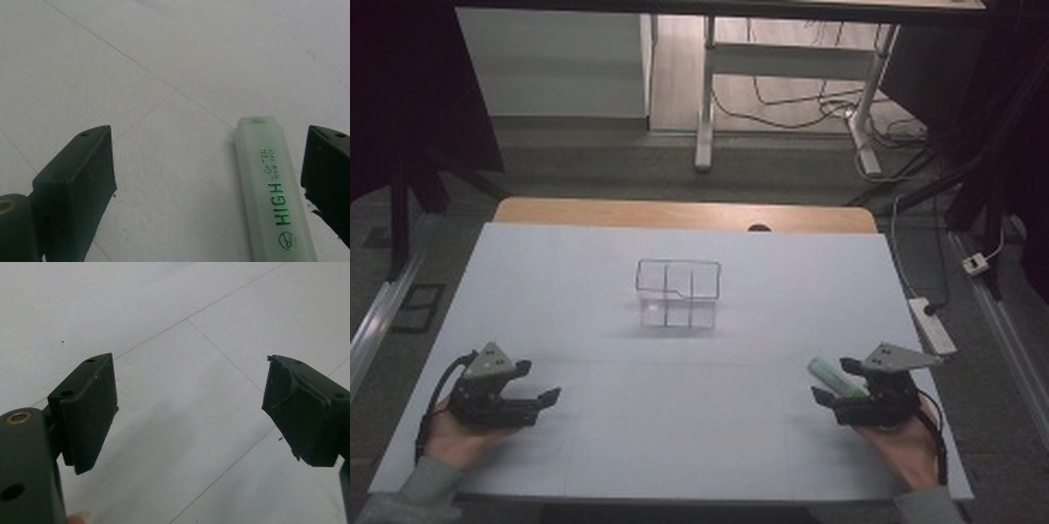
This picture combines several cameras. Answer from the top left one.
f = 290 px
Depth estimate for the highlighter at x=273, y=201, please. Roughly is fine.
The highlighter at x=273, y=201 sits about 13 centimeters away.
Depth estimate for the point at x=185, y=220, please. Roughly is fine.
The point at x=185, y=220 sits about 14 centimeters away.
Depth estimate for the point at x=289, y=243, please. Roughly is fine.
The point at x=289, y=243 sits about 12 centimeters away.
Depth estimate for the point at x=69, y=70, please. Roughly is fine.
The point at x=69, y=70 sits about 20 centimeters away.
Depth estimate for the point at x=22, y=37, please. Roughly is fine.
The point at x=22, y=37 sits about 22 centimeters away.
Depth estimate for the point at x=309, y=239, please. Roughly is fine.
The point at x=309, y=239 sits about 12 centimeters away.
